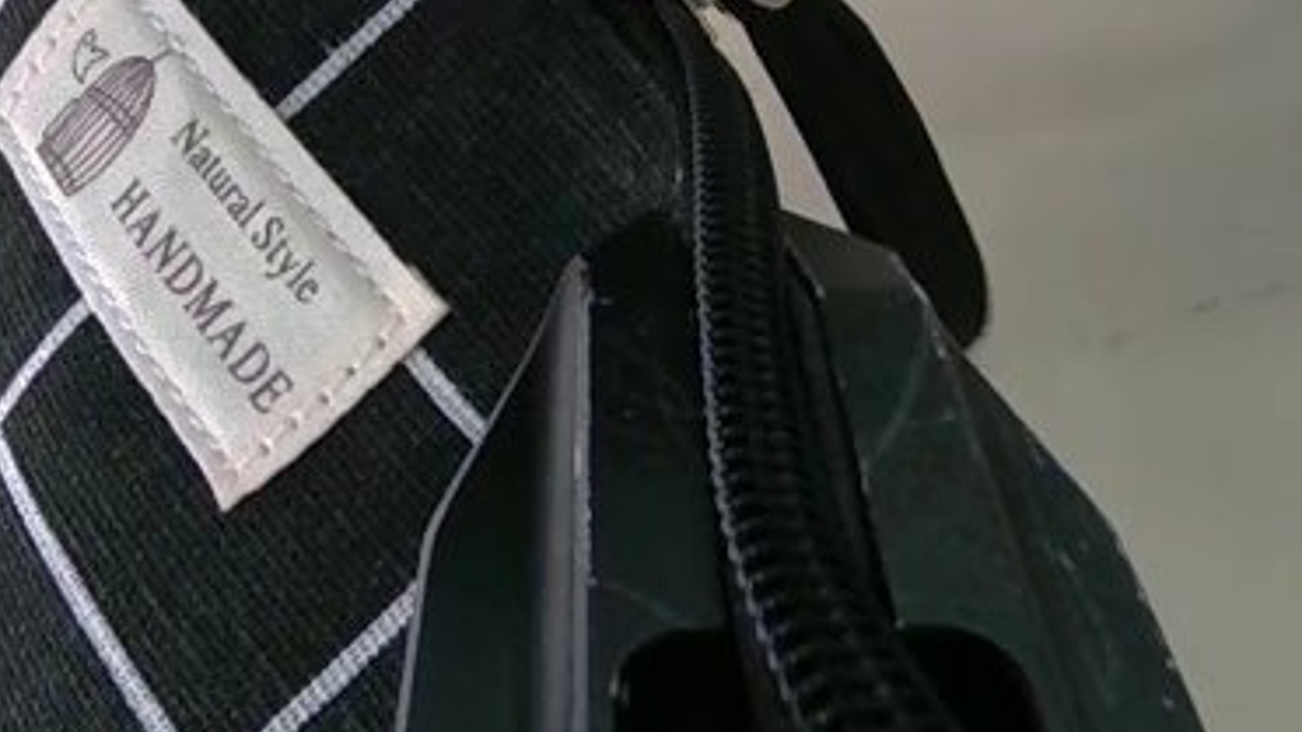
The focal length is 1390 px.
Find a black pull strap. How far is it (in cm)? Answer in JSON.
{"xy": [848, 99], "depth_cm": 14.1}
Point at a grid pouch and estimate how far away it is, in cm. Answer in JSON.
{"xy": [155, 281], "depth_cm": 13.5}
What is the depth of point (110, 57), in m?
0.149
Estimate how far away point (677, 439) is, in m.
0.069
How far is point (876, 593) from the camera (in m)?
0.063
